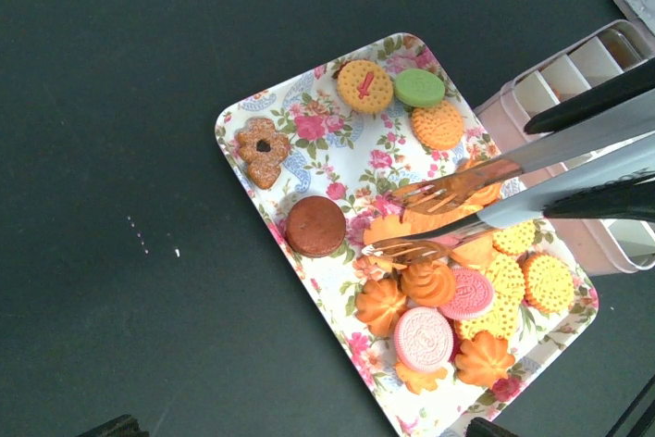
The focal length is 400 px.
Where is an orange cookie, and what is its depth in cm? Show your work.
Pixel: (437, 121)
Opposite edges: (433, 106), (444, 149)
Apparent span = √((444 - 433)² + (149 - 106)²) = 44 px
True span ≈ 4.0 cm
Distance = focal length × true span / apparent span = 400 × 4.0 / 44 = 36.4 cm
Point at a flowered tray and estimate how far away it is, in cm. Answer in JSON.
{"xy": [358, 155], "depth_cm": 33.0}
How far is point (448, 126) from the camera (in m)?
0.348
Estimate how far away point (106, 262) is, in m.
0.269
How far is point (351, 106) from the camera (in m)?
0.340
